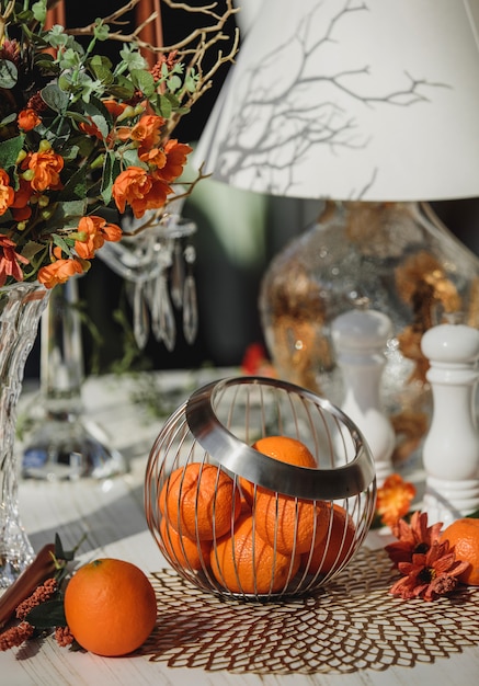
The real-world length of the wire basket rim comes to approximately 0.159 m.
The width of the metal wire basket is 0.188 m.
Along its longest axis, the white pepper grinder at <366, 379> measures 0.173 m.
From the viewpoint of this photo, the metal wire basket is 1.138 m away.
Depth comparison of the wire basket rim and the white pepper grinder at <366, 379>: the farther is the white pepper grinder.
